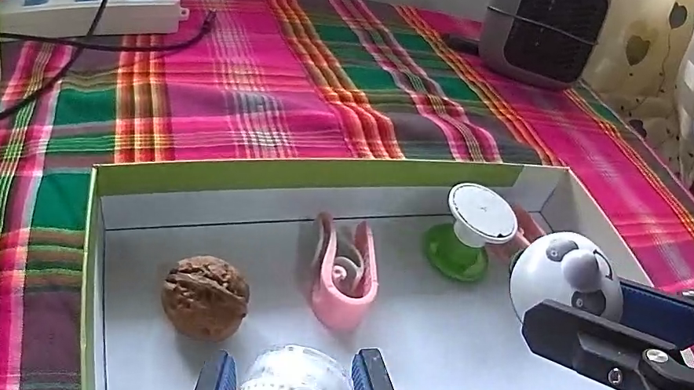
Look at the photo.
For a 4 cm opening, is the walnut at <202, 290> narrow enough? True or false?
True

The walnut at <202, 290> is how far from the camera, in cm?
15.6

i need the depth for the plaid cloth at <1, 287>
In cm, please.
16.5

